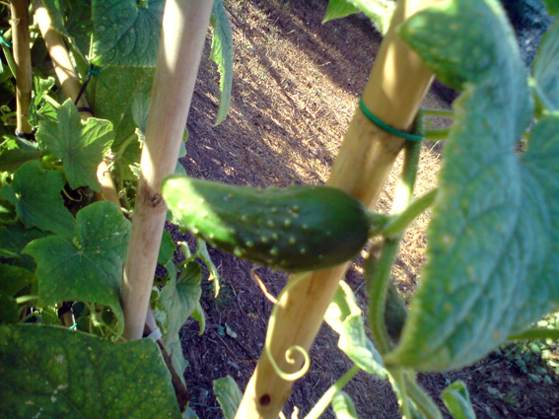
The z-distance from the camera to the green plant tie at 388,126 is 29 centimetres.
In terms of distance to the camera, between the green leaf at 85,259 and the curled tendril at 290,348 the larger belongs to the green leaf.
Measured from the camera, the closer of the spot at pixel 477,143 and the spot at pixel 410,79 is the spot at pixel 477,143.
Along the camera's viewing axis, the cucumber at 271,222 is 29 centimetres out.
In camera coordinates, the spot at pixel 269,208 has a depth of 29 centimetres.
